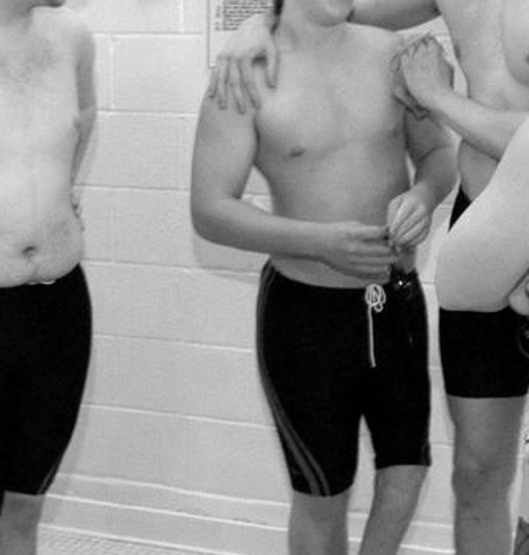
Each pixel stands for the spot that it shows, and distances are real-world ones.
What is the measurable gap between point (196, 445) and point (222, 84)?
4.25ft

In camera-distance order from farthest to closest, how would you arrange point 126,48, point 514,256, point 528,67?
1. point 126,48
2. point 528,67
3. point 514,256

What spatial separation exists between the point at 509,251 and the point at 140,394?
6.75 ft

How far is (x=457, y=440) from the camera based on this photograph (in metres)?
2.44

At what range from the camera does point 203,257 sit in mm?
3333

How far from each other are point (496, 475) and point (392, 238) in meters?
0.51

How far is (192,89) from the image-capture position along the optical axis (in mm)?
3253

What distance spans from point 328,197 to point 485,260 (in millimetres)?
903

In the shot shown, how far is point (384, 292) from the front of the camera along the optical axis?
243 cm

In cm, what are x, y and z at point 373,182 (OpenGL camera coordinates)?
(21, 18, -245)

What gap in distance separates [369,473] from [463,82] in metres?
1.00

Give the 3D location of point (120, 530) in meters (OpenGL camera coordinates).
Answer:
(-0.39, -0.68, -3.52)

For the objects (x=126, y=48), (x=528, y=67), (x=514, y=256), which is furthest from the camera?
(x=126, y=48)

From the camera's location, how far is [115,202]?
3.38 meters

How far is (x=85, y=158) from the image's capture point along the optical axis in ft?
11.0

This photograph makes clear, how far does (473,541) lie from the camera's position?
2477 mm

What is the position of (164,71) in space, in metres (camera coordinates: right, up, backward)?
(-0.25, 0.51, -3.27)

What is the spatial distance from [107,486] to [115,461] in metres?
0.07

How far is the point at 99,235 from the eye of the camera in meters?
3.41

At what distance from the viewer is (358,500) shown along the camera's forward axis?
130 inches

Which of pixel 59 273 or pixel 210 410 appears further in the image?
pixel 210 410

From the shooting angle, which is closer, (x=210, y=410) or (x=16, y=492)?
(x=16, y=492)

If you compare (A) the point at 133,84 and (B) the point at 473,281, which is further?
(A) the point at 133,84
